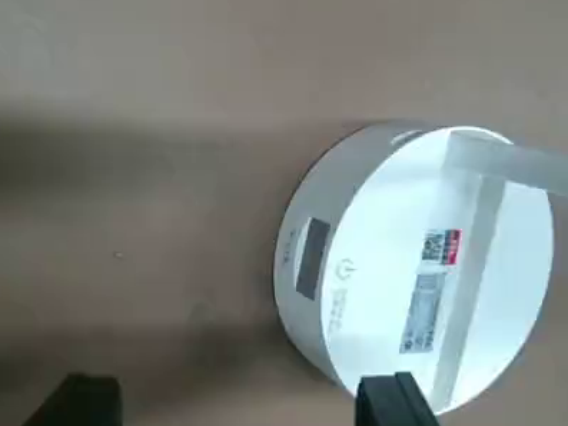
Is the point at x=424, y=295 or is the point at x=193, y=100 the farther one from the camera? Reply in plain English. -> It's the point at x=424, y=295.
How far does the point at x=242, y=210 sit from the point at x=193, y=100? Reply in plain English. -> Best guess: 4.5 cm.
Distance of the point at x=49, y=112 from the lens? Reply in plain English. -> The depth is 17.2 cm.
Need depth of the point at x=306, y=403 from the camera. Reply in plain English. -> The depth is 24.0 cm.
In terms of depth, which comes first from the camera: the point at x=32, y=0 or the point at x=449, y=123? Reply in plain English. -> The point at x=32, y=0 is closer to the camera.
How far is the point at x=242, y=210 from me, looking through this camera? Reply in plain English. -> The camera is 20.9 cm from the point at x=242, y=210.
